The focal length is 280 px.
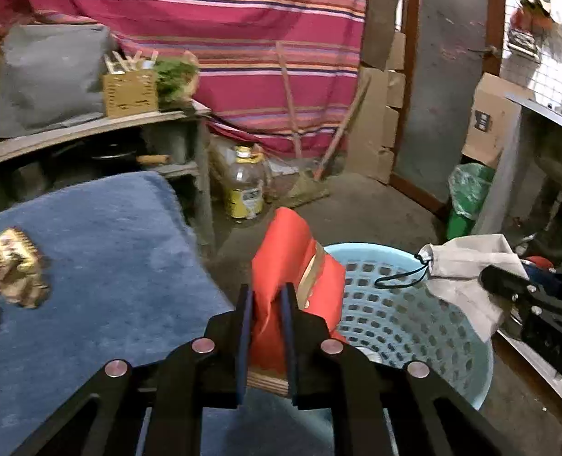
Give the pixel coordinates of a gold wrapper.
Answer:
[17, 253]

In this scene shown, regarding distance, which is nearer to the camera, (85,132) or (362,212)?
(85,132)

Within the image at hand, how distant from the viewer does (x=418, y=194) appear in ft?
4.96

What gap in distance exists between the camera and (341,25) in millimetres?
1177

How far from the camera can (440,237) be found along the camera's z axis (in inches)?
49.99

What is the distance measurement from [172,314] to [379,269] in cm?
25.2

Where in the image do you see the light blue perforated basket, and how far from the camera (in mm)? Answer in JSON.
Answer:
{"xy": [403, 312], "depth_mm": 354}

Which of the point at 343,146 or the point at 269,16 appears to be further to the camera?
the point at 343,146

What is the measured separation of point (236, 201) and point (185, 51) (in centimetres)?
64.7

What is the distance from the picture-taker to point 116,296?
0.786 ft

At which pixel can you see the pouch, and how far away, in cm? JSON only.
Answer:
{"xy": [467, 271], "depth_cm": 17.4}

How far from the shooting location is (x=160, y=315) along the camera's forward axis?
232 mm

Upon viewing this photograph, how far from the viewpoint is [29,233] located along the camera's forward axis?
0.962ft

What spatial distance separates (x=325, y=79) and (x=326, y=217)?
0.73 m

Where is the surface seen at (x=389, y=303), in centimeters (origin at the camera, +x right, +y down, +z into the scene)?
(15.2, 10.6, 36.5)

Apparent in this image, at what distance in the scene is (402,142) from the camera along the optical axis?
1.50 meters

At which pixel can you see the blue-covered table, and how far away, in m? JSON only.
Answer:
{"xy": [83, 298], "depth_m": 0.231}

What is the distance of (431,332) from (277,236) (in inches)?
11.75

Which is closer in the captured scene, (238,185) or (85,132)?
(85,132)

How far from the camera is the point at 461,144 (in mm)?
1181

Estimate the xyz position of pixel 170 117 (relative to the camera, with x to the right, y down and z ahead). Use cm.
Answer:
(-29.4, -29.9, 67.8)
